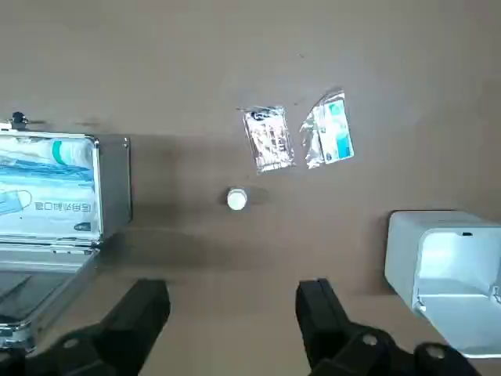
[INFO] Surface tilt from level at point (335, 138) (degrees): 0 deg
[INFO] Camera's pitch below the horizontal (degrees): 79 deg
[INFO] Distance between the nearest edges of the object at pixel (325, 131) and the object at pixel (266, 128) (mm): 18 mm
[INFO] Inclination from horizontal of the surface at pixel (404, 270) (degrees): 87 deg
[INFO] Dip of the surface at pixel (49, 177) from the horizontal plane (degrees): 24 deg
